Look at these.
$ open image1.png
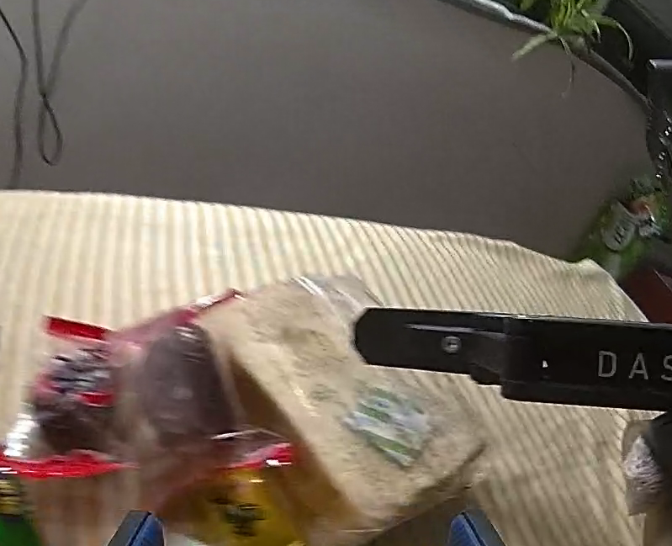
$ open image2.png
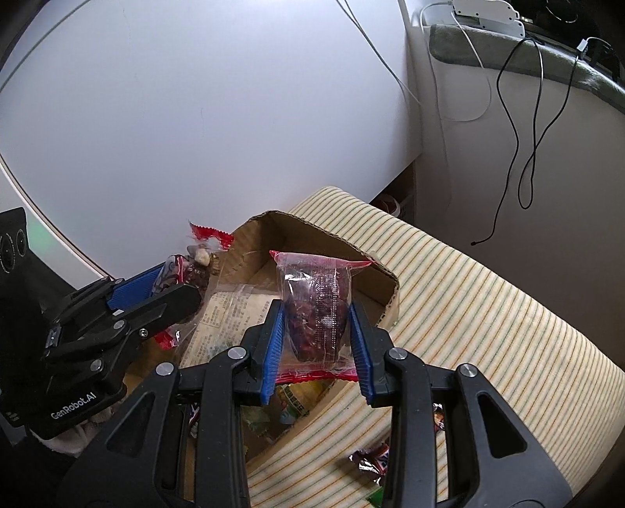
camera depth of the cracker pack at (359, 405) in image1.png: 19.0 cm
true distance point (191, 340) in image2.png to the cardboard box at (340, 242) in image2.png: 16.0 cm
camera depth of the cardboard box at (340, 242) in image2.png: 19.3 cm
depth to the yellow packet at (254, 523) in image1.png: 16.3 cm
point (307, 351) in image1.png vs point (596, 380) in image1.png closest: point (596, 380) in image1.png
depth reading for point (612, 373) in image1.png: 10.4 cm
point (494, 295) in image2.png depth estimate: 17.4 cm
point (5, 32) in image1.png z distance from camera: 44.9 cm
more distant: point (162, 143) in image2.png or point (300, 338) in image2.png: point (162, 143) in image2.png
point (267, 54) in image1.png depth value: 57.0 cm
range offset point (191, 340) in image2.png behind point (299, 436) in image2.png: 3.0 cm
